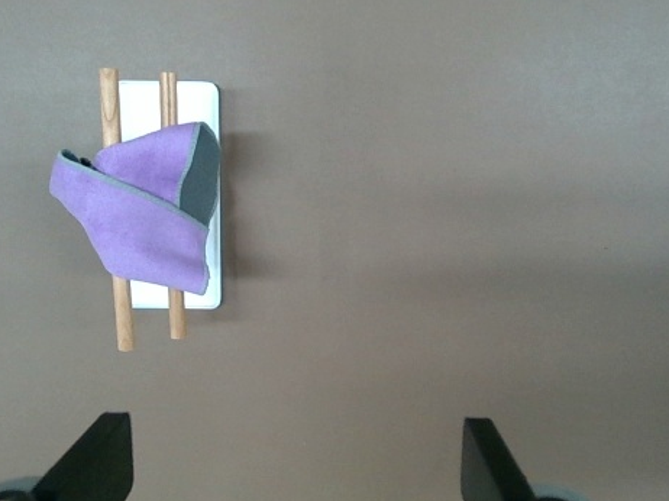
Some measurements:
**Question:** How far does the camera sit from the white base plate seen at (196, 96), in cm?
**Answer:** Depth: 57.2 cm.

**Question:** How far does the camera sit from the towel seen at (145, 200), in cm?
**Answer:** Depth: 46.8 cm.

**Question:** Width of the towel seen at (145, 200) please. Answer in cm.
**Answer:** I'd say 13.9 cm.

